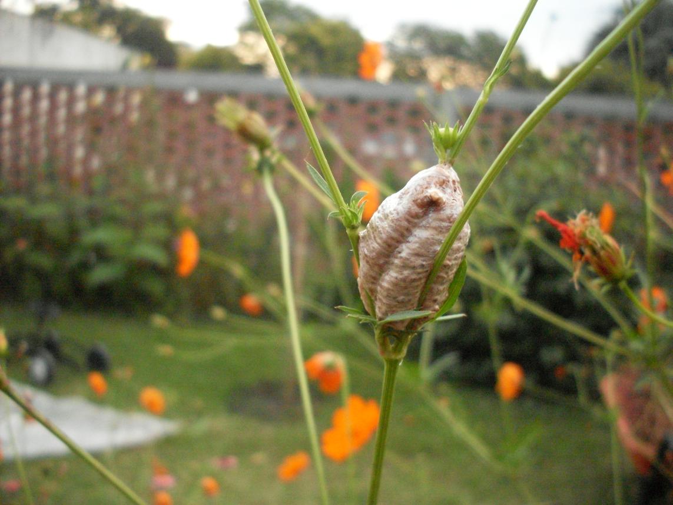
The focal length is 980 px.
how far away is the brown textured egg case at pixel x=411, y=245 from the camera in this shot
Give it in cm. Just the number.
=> 15.1
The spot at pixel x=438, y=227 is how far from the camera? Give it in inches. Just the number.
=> 6.0
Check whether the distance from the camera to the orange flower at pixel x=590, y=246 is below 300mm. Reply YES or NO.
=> YES
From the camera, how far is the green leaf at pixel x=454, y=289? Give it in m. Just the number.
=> 0.156
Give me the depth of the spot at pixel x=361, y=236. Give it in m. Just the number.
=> 0.156
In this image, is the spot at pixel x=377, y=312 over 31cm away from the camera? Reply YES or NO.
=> NO
